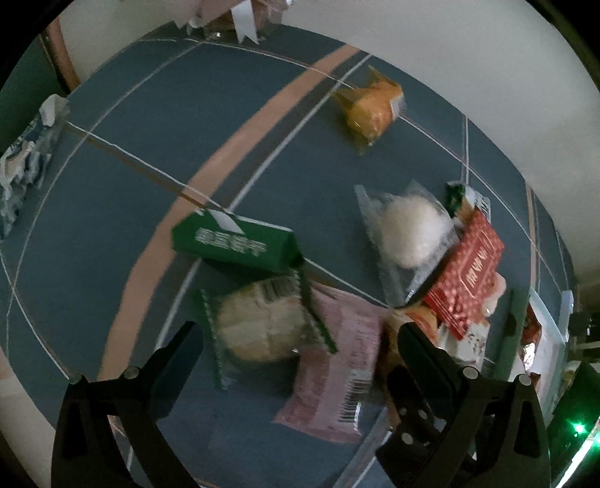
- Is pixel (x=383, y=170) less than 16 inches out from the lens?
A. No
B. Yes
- B
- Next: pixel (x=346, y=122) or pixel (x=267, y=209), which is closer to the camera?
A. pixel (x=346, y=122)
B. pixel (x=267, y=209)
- B
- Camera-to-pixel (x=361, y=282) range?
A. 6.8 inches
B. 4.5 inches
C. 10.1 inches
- A
